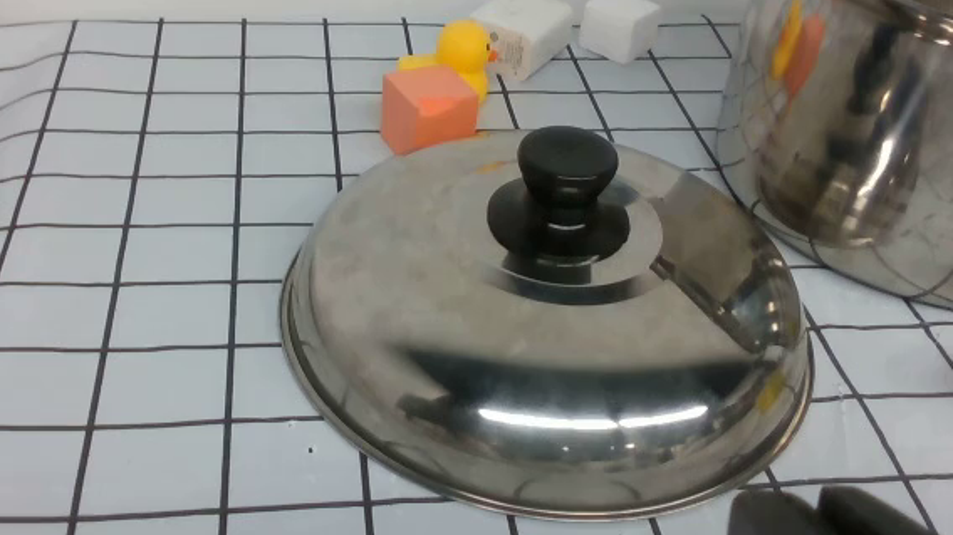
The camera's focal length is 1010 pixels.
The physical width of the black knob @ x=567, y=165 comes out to 0.033 m.
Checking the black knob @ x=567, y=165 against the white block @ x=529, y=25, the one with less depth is the black knob.
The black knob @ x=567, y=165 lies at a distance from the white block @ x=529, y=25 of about 0.247 m.
